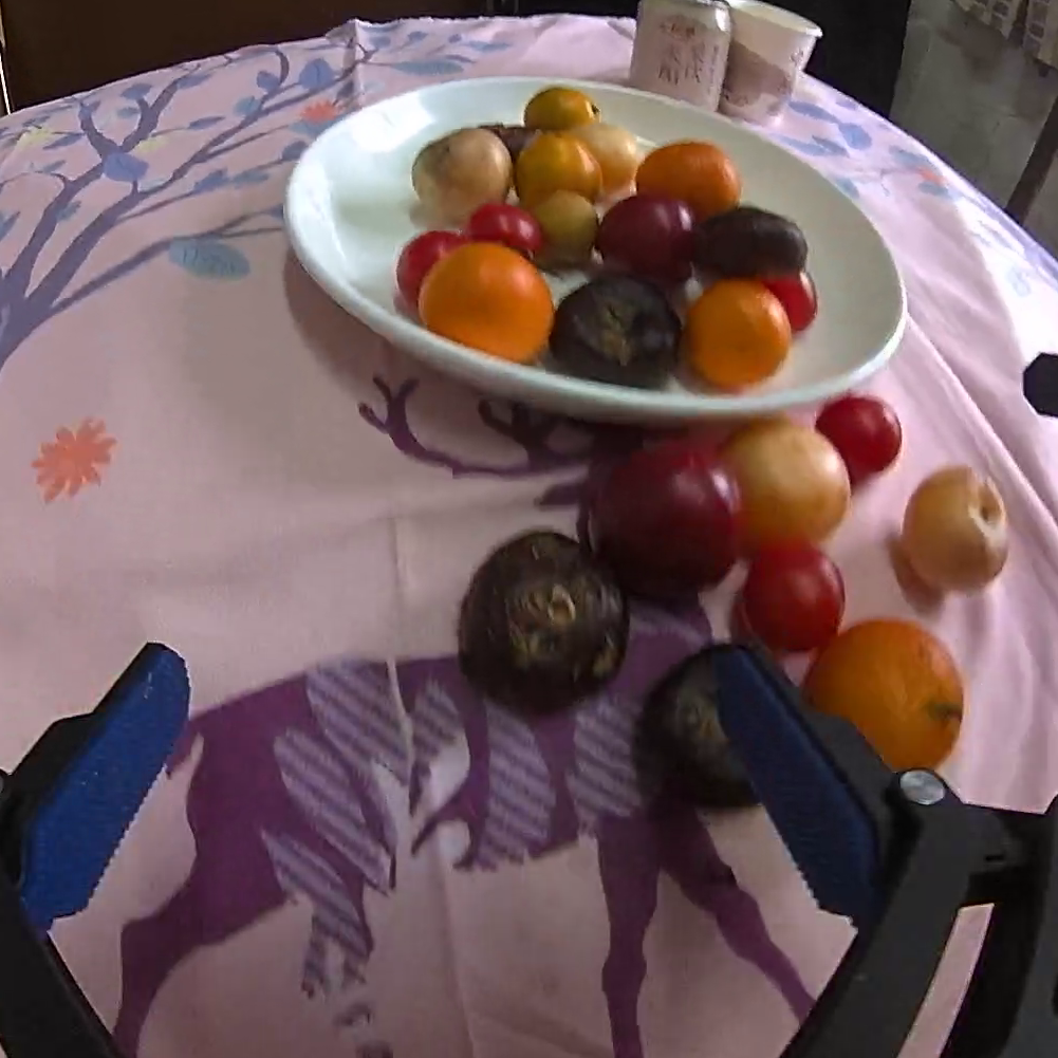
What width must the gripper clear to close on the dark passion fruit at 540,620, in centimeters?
4.0 cm.
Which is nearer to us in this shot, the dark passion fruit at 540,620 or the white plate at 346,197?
The dark passion fruit.
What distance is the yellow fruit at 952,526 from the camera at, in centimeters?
15.2 cm.
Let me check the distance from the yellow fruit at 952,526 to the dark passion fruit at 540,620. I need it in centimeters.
13.2 cm.
